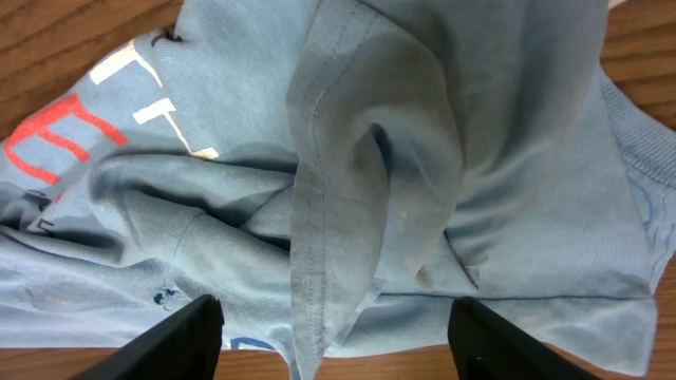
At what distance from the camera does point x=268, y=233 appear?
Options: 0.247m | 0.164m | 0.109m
0.164m
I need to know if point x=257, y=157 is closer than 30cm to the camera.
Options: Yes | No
Yes
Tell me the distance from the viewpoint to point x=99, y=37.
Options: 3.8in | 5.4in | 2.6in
5.4in
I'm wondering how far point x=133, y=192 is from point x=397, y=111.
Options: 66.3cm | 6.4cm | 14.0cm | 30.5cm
14.0cm
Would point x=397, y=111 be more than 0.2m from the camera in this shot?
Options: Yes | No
No
